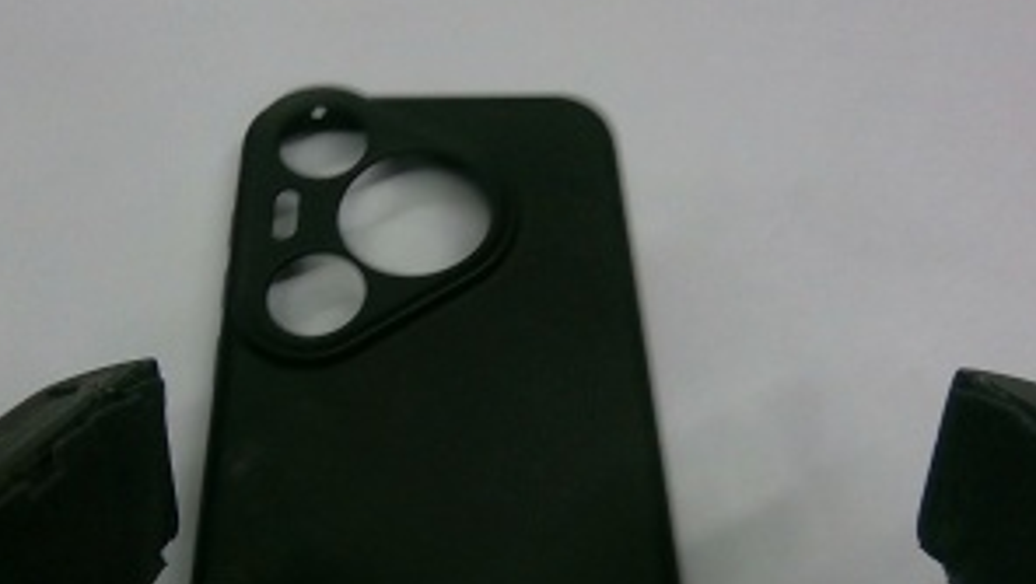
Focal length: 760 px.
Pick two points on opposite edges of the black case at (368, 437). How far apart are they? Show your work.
Real span: about 7.6 cm
Edge pixels: (211, 437), (656, 437)
Span in the image = 656 - 211 = 445 px
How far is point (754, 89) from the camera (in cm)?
17.7
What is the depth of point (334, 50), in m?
0.18
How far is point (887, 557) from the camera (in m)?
0.13
